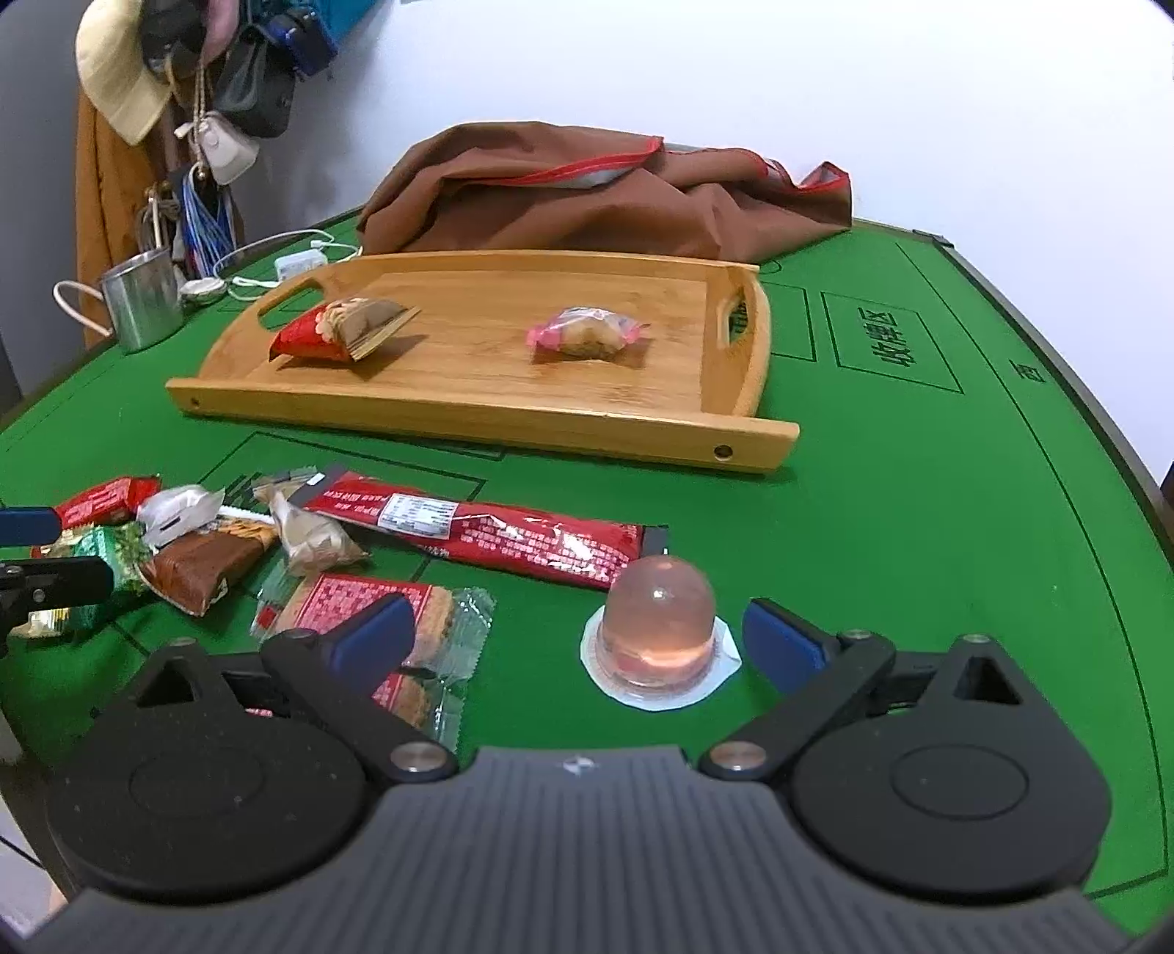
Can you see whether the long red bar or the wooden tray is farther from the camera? wooden tray
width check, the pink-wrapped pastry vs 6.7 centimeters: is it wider no
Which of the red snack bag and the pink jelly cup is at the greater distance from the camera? red snack bag
